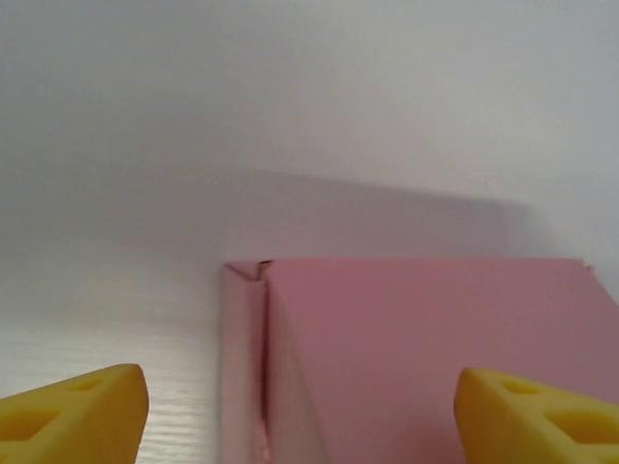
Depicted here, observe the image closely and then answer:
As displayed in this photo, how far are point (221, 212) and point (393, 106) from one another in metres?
0.090

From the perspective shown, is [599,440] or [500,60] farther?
[500,60]

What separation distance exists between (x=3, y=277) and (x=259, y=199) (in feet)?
0.284

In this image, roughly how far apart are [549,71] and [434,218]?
0.111 metres

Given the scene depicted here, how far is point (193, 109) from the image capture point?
144 mm

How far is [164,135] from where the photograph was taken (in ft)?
0.463

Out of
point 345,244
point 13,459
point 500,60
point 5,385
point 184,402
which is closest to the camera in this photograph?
point 13,459

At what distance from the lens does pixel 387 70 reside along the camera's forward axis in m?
0.179

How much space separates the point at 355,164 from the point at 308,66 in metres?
0.044

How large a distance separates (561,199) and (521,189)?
36 millimetres

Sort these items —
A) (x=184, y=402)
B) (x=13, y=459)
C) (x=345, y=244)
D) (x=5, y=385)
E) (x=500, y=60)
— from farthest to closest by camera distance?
(x=500, y=60) → (x=345, y=244) → (x=184, y=402) → (x=5, y=385) → (x=13, y=459)

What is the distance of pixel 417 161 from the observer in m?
0.190

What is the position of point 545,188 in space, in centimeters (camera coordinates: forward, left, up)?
(23.1, -13.2, 2.5)

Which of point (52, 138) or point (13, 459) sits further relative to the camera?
point (52, 138)

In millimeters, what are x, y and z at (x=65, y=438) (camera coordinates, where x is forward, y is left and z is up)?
(62, 38, -32)

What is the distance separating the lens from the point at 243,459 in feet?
0.518

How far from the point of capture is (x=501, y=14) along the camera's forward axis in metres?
0.205

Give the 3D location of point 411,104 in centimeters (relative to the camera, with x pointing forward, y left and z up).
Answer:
(18.6, -4.6, 5.7)

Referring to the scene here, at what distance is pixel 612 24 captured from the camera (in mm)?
245

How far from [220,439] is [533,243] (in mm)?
191

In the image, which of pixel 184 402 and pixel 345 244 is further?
pixel 345 244

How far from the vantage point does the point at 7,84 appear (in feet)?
0.394

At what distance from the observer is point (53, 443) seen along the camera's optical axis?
0.060 metres
